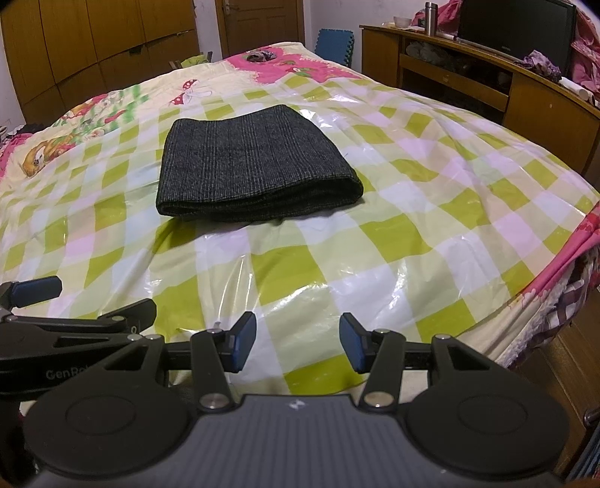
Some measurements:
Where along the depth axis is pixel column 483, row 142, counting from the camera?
36.4 cm

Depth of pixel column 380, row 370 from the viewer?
6.7 cm

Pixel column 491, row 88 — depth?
66.4 cm

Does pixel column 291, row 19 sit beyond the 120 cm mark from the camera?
yep

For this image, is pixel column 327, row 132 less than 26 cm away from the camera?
nope

